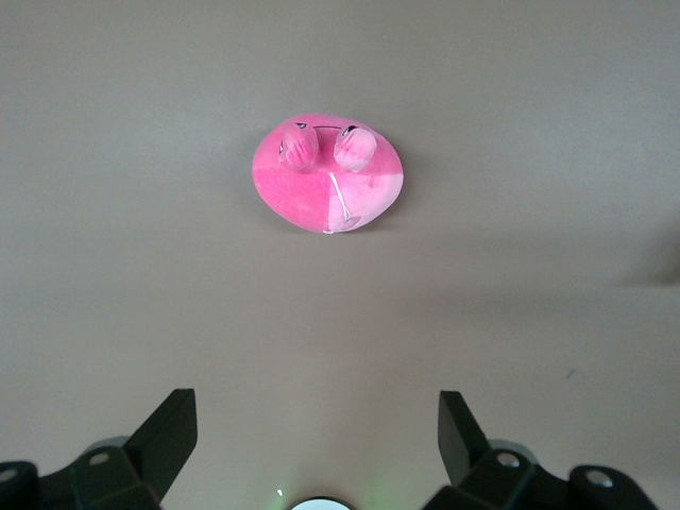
Point (324, 119) — depth? A rough figure will do. Reply in plain English. -> The depth of point (324, 119) is 48 cm.
Tell me which of point (465, 51) and point (389, 401) sits nearer to the lens. Reply in plain English. -> Depth-wise, of point (465, 51) and point (389, 401), the nearer is point (465, 51).
How far away from the viewer does point (466, 192) sit? A rough figure will do. Reply in plain English. -> From where the picture was taken, point (466, 192) is about 60 cm away.
Give me the depth of point (619, 387). A rough figure will do. Reply in plain English. -> From where the picture was taken, point (619, 387) is about 63 cm away.
